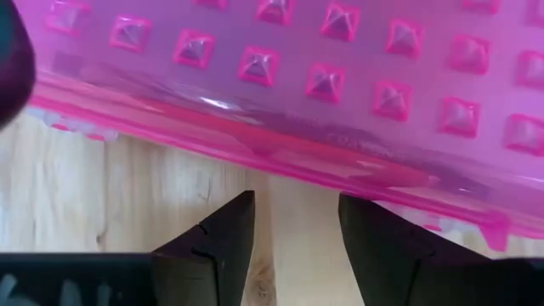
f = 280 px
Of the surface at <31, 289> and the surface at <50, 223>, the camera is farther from the surface at <50, 223>.
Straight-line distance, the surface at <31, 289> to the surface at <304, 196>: 4 inches.
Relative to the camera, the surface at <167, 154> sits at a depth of 5 inches.
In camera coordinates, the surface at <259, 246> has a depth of 5 inches.
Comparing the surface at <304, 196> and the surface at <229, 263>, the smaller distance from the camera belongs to the surface at <229, 263>.
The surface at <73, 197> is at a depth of 5 inches.
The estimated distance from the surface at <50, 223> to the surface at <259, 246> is 4 inches.
